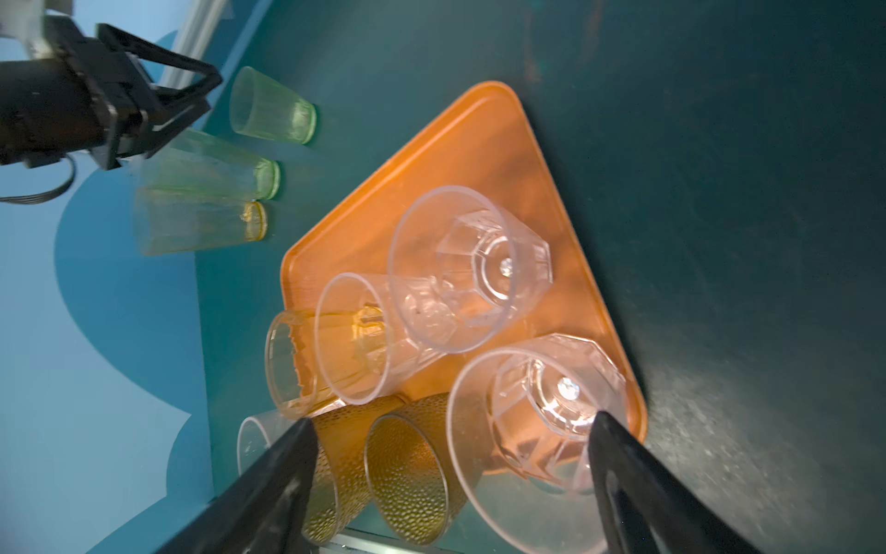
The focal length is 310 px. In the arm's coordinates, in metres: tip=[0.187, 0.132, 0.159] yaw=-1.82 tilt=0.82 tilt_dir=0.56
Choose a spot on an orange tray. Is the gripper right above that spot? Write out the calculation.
Orange tray: at (483, 144)
Spot straight below the gripper: (569, 347)
Error right in the image ≈ -0.070 m
Error up in the image ≈ 0.147 m
Image right, in the arm's axes = (cos(yaw), sin(yaw)) = (cos(-1.82), sin(-1.82)) = (-0.247, -0.969)
Image up, in the arm's axes = (-sin(yaw), cos(yaw)) = (0.969, -0.247)
Move = error right · image right + error up · image up = -0.070 · (-0.247, -0.969) + 0.147 · (0.969, -0.247) = (0.160, 0.032) m
Goal = tip + move = (0.187, 0.132) + (0.160, 0.032) = (0.347, 0.164) m
Length of the move = √(0.160² + 0.032²) = 0.163 m
Lined up (within 0.02 m)? 0.163 ≥ 0.02, so no
